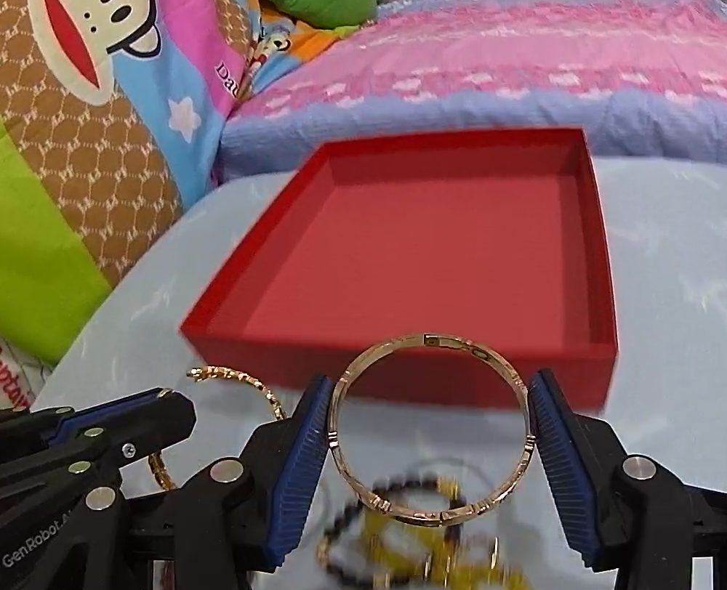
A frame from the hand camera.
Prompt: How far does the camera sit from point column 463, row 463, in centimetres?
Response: About 20.5 centimetres

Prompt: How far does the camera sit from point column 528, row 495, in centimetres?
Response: About 18.2 centimetres

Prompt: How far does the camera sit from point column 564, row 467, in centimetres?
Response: About 8.1 centimetres

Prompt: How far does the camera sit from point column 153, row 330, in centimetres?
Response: About 35.0 centimetres

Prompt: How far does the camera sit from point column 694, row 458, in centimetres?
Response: About 16.1 centimetres

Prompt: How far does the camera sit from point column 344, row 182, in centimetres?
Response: About 43.1 centimetres

